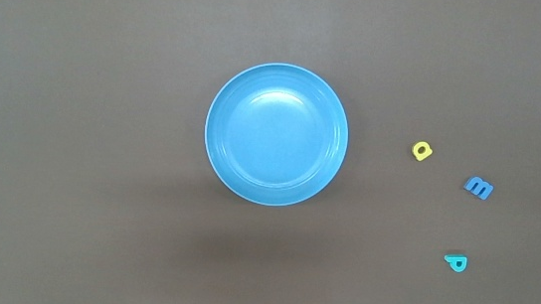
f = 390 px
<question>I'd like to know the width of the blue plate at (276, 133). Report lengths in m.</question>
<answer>0.199 meters, roughly.</answer>
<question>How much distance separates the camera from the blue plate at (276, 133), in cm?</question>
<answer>55.1 centimeters or so.</answer>
